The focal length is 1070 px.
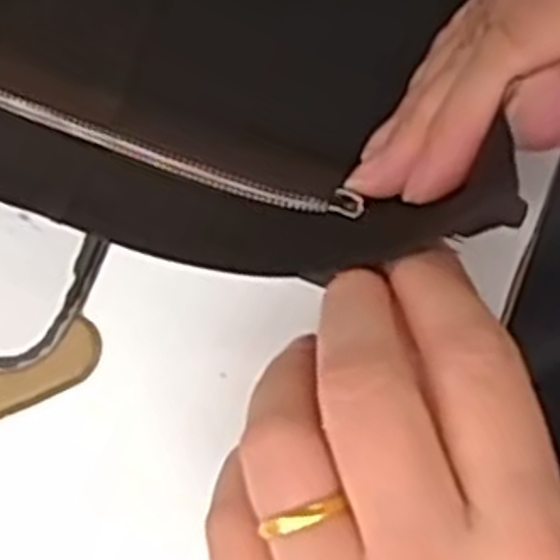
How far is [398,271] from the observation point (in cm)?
24.8

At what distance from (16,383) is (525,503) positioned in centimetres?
14.7

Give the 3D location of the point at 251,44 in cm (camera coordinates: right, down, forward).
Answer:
(-0.8, -6.8, 30.1)

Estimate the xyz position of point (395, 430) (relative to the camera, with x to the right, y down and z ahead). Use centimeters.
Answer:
(2.3, 3.0, 22.0)

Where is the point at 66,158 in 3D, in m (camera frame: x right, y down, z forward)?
(-0.061, -0.035, 0.299)

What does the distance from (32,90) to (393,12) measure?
106 millimetres

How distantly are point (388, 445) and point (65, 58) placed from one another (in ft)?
0.492

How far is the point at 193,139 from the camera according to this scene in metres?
0.302

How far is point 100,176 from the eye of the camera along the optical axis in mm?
298

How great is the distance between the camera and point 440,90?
0.882 ft

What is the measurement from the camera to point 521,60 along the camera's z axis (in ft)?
0.802

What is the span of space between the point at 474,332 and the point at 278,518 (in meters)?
0.057

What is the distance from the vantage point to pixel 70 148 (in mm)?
301

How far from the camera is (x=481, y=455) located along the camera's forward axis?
22.1 centimetres

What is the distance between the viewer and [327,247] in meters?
0.275

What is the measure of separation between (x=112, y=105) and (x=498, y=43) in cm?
11.4

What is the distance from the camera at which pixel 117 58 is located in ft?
0.978
